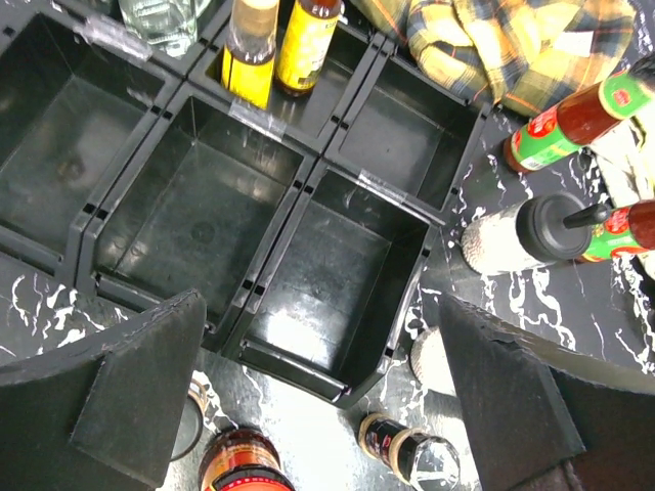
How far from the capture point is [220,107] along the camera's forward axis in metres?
0.31

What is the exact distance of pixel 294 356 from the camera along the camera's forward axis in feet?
1.20

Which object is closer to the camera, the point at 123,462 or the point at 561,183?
the point at 123,462

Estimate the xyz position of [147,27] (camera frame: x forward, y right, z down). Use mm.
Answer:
(341, -156, -192)

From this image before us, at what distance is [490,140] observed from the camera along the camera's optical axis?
47.6 centimetres

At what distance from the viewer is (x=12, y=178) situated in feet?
1.09

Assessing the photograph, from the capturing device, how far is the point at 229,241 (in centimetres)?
37.1

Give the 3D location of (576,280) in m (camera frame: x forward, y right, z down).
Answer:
(0.470, 0.295, 0.037)

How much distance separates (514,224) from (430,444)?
8.01 inches

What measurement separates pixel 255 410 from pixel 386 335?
13.7 cm

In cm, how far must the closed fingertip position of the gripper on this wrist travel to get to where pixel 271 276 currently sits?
15.4

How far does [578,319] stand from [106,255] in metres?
0.49

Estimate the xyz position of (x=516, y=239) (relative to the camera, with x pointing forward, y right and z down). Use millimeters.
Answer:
(358, 169, -8)

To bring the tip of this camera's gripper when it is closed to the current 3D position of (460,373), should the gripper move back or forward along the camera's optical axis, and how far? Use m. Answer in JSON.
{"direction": "back", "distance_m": 0.023}

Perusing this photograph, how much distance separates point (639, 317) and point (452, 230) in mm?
270

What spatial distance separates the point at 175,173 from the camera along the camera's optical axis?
0.37 metres

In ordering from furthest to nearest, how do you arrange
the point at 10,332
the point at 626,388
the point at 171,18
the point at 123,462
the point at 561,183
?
the point at 561,183 → the point at 171,18 → the point at 10,332 → the point at 123,462 → the point at 626,388

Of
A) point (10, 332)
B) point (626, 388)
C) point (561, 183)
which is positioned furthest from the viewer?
point (561, 183)

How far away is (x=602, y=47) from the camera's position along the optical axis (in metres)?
0.48

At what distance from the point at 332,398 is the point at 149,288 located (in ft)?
0.60

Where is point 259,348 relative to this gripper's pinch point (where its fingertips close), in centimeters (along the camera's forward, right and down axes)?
(17.5, -5.5, 6.1)

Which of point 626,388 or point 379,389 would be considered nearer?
point 626,388

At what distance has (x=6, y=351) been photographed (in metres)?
0.31

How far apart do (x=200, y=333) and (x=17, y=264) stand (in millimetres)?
279

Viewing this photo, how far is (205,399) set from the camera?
33.7 centimetres

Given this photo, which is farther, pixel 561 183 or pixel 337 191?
pixel 561 183

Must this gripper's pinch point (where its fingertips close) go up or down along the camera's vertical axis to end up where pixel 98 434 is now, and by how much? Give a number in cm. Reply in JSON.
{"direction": "down", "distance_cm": 1.8}
